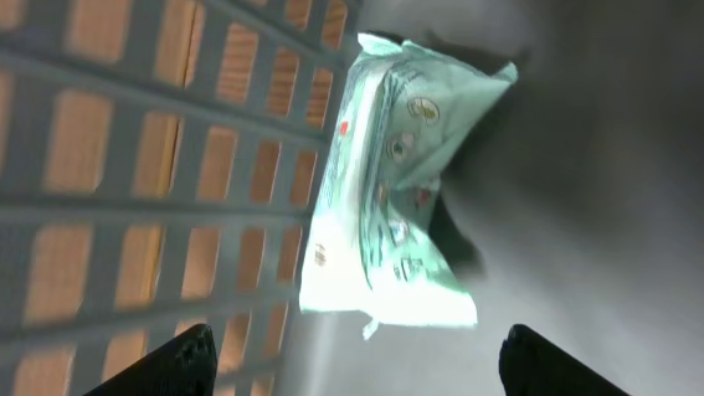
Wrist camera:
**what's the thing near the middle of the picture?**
it's a pale green packet with little pictures printed on it.

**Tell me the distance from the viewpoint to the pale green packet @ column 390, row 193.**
15.4 cm.

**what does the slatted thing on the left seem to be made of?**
it looks like it's made of grey plastic.

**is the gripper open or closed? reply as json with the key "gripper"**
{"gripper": "open"}

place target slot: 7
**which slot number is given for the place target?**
the place target is slot 7.

